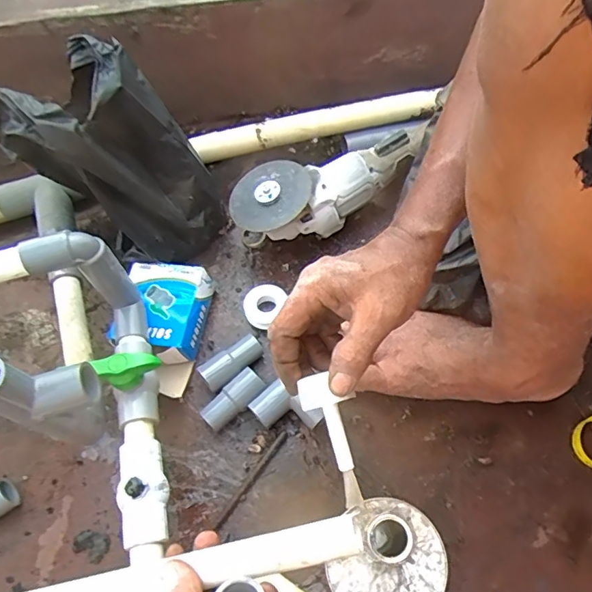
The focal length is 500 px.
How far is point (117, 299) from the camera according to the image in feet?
1.675

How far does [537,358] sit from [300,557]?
10.22 inches

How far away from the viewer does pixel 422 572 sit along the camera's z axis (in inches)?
15.69

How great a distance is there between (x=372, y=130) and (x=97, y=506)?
0.546m

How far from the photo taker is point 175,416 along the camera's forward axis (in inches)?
21.60

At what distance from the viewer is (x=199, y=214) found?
594 mm

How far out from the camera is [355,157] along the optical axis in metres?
0.585

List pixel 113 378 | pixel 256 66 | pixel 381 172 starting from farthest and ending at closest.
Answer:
pixel 256 66 > pixel 381 172 > pixel 113 378

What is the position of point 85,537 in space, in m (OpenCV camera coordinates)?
(-0.213, 0.244, 0.499)

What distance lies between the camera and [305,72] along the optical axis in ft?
2.250

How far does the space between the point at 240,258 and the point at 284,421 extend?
8.38 inches

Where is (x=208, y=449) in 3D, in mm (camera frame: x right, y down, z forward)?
(-94, 166, 534)

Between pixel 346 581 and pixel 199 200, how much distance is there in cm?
41.7

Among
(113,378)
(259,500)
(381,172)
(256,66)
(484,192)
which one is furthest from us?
(256,66)

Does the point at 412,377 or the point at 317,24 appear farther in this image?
the point at 317,24

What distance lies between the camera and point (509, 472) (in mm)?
509

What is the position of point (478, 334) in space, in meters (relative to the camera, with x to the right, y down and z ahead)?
(0.187, 0.040, 0.505)

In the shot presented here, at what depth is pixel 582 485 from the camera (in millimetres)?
504

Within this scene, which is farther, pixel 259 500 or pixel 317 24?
pixel 317 24

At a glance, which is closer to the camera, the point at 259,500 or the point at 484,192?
the point at 484,192

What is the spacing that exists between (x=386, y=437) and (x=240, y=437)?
158mm

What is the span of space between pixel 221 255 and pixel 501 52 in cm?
46.9

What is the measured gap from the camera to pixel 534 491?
0.502 metres
